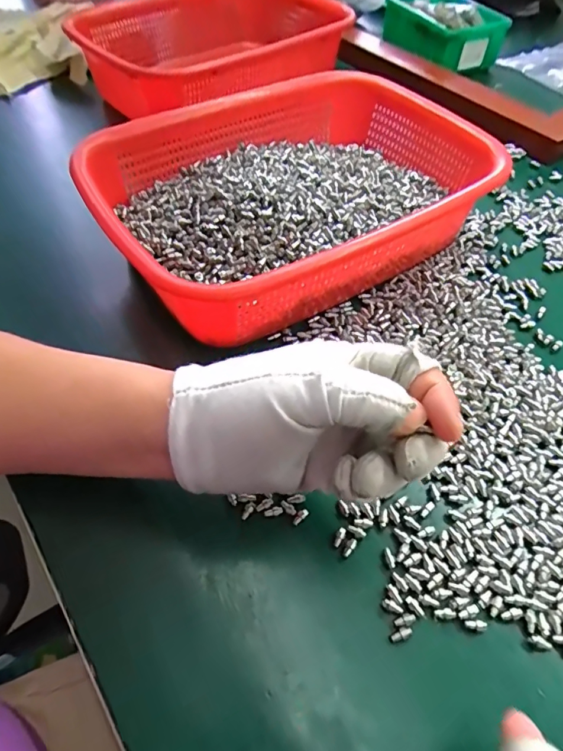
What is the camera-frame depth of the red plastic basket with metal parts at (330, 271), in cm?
35.6
